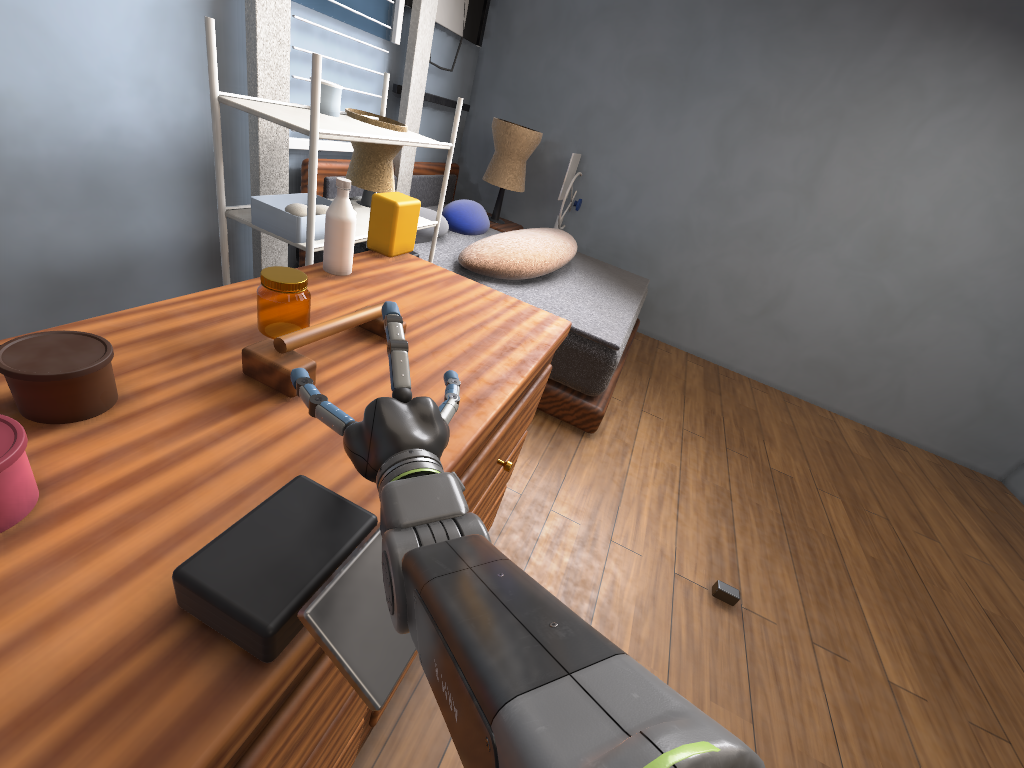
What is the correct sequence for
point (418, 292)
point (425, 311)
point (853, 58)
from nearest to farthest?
point (425, 311), point (418, 292), point (853, 58)

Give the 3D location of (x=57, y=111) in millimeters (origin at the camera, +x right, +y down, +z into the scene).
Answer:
(-1529, -917, 1477)

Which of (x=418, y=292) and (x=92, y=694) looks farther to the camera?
(x=418, y=292)

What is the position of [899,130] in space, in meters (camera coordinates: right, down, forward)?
(2.562, -1.676, 2.903)

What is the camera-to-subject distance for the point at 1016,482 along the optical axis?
339.9 centimetres

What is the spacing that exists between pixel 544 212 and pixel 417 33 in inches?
65.20

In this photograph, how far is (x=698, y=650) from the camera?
5.063 ft

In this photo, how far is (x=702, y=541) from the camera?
200.4 centimetres

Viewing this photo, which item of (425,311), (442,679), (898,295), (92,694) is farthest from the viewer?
(898,295)

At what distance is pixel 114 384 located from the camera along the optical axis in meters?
0.565

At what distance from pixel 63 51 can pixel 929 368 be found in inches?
203.10

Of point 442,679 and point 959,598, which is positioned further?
point 959,598

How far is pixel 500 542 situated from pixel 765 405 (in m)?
2.761

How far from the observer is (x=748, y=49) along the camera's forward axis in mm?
3006

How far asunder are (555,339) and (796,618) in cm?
162.8

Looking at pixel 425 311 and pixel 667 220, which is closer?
pixel 425 311

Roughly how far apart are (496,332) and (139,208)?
1.791 m

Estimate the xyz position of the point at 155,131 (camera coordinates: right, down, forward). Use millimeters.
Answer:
(-1429, -1012, 1760)

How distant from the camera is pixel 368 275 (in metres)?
1.139

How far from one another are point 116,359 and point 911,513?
3791 mm

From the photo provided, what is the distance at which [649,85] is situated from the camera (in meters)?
3.285

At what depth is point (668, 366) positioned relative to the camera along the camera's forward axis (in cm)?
359.5

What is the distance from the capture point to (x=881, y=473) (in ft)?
10.042
